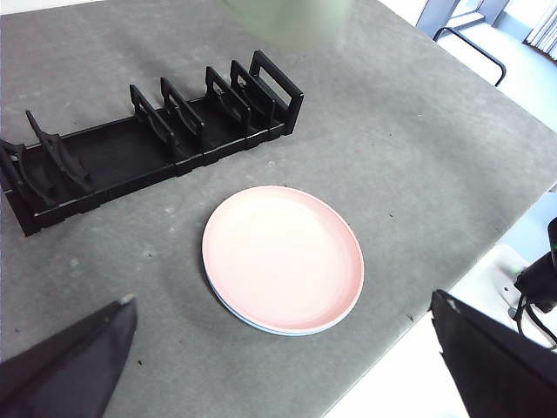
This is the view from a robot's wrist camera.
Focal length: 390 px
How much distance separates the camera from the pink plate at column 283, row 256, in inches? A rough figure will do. 20 in.
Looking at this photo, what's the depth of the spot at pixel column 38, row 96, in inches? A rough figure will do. 23 in.
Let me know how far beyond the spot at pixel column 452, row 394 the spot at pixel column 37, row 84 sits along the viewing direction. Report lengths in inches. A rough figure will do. 5 in.
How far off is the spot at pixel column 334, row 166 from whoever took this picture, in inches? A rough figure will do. 25 in.
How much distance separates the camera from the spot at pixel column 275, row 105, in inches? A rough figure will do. 25 in.
